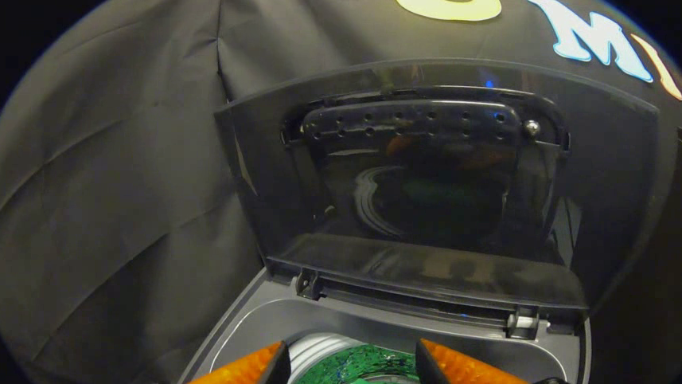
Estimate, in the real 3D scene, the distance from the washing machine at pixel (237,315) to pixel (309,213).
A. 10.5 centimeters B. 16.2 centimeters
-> B
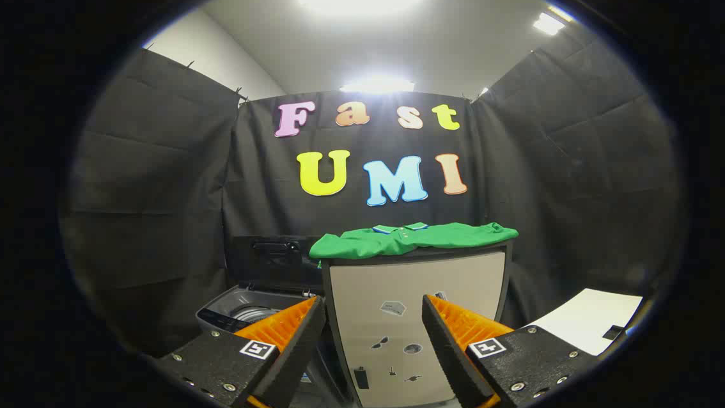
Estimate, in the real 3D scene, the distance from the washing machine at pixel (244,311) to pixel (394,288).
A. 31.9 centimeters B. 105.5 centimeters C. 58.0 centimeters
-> C
